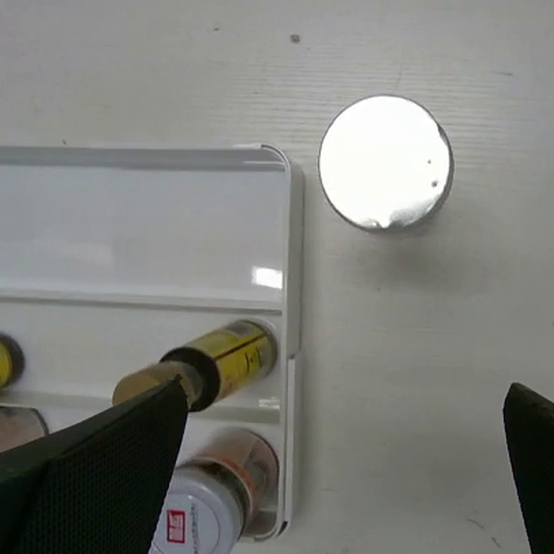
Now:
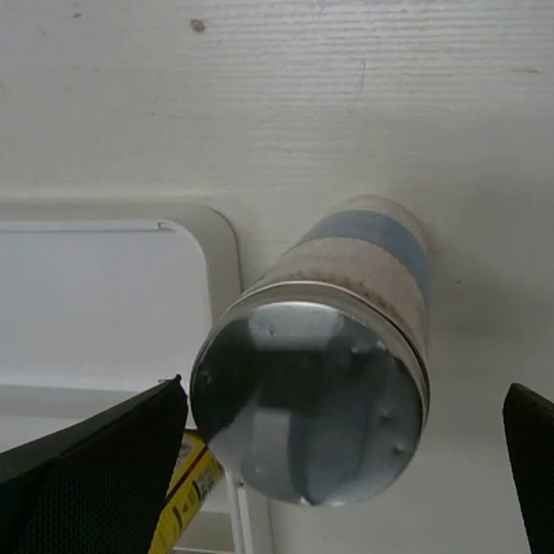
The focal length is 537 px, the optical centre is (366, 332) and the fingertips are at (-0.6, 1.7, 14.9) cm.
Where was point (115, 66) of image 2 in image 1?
[235, 61]
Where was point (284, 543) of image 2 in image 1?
[311, 447]
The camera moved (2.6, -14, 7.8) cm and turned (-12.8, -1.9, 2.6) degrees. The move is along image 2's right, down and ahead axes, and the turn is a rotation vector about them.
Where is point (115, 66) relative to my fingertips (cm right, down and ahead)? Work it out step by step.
In image 1: (235, 61)
Lens distortion: small
Corrected for the turn = (235, 61) rotated by (12.8, 1.9, -2.6) degrees = (218, -101)
Parallax in y = -101 - 66 = -167 px
Pixels from centre = -101 - 332 = -433 px
Depth = (focal length × move down - pixels from centre × move ahead) / parallax = (537 × (-14) - (-433) × 7.8) / (-167) = (-7518 - (-3377.4)) / (-167) = -4140.6 / (-167) = 24.8 cm
Right of the camera ≈ -11.8 cm
Down from the camera ≈ -12.5 cm
From the fingertips = (right, down, depth) - fingertips = (-11.8, -12.5, 24.8) - (-0.6, 1.7, 14.9) = (-11.2, -14.2, 9.9) cm
Between the fingers? no
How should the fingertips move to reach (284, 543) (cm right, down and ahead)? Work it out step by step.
In image 1: (311, 447)
Lens distortion: small
Corrected for the turn = (311, 447) rotated by (12.8, 1.9, -2.6) degrees = (332, 327)
Parallax in y = 327 - 543 = -216 px
Pixels from centre = 327 - 332 = -5 px
Depth = (focal length × move down - pixels from centre × move ahead) / parallax = (537 × (-14) - (-5) × 7.8) / (-216) = (-7518 - (-39)) / (-216) = -7479 / (-216) = 34.6 cm
Right of the camera = (x - centre x) × depth / focal length = (284 - 366) × 34.6 / 537 = -5.3 cm
Down from the camera = (y - centre y) × depth / focal length = (543 - 332) × 34.6 / 537 = 13.6 cm
From the fingertips = (right, down, depth) - fingertips = (-5.3, 13.6, 34.6) - (-0.6, 1.7, 14.9) = (-4.7, 11.9, 19.7) cm
Between the fingers? no
